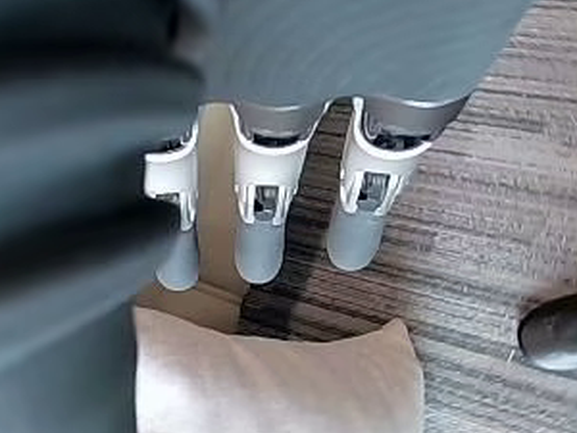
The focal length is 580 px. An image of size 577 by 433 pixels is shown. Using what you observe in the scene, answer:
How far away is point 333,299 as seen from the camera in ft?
1.971

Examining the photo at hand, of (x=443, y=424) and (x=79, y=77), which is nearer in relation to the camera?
(x=79, y=77)

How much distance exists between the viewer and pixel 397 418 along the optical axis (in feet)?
1.551

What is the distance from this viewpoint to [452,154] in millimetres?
587

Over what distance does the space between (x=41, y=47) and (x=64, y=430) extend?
39 mm

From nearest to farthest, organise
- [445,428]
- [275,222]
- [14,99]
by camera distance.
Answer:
1. [14,99]
2. [275,222]
3. [445,428]

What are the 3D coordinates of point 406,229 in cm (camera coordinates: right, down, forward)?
(11.3, 1.5, 58.9)

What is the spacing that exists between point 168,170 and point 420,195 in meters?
0.486

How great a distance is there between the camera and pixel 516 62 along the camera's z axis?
22.96 inches

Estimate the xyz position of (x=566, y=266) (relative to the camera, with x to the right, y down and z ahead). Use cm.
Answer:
(23.9, 4.7, 54.1)

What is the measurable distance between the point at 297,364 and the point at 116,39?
387 millimetres

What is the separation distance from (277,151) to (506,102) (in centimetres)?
48.2

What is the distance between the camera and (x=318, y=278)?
1.997ft

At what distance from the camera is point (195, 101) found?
0.213ft

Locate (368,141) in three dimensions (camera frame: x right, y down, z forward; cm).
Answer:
(1.8, -1.6, 14.0)

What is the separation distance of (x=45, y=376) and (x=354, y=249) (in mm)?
132

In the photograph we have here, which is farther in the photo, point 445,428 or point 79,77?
point 445,428

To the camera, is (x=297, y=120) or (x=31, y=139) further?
(x=297, y=120)

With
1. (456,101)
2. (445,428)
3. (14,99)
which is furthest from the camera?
(445,428)

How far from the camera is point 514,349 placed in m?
0.542

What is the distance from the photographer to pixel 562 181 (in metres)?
0.554

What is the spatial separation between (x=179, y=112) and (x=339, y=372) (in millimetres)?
420

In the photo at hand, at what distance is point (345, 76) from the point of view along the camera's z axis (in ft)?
0.302
